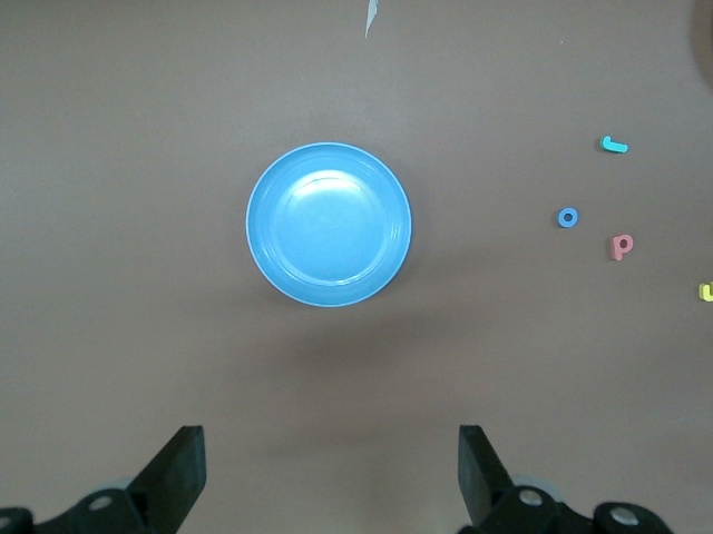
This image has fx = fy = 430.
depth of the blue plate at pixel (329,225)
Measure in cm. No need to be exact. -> 53
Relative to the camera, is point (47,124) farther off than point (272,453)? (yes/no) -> no
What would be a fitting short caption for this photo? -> Plate and small letters on a plain surface
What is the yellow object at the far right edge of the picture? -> It is a small yellow piece, partly cut off, that looks like a toy letter.
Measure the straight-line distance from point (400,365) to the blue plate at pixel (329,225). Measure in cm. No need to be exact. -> 21
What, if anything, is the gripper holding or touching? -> The gripper isn't holding or touching anything; its jaws are open and empty.
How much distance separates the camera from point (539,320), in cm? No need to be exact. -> 57
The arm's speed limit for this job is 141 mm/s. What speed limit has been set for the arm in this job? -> 141 mm/s
